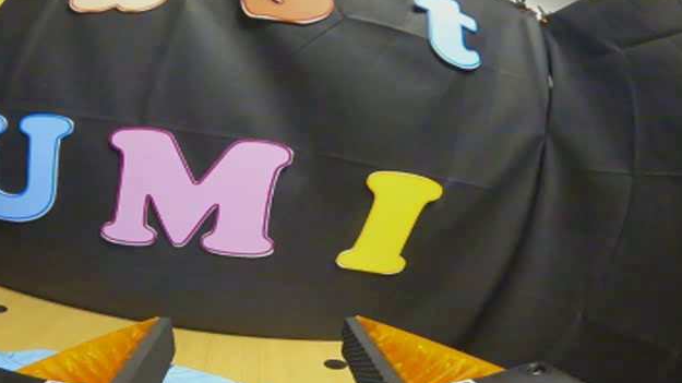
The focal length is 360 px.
Does the point at (87, 46) lie farther from the camera than the point at (273, 287)?
=> No.
please estimate depth for the point at (210, 166)
Write numbers in words.
=> Sixty-three centimetres.
What is the depth value of the point at (135, 237)? Write numbers in words.
=> Sixty-two centimetres.
